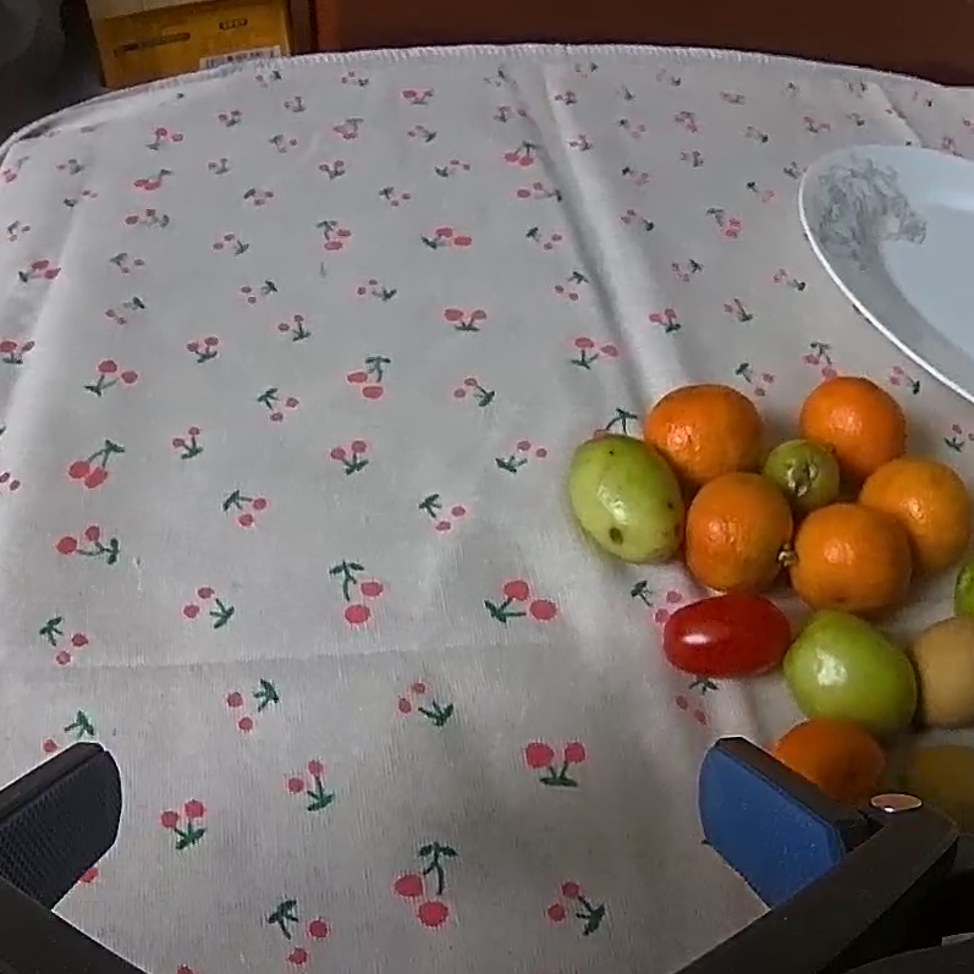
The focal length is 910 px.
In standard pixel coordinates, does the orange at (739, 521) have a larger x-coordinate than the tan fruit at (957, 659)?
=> No.
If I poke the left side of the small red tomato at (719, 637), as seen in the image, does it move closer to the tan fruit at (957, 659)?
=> Yes.
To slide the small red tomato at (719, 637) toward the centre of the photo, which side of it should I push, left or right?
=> Right.
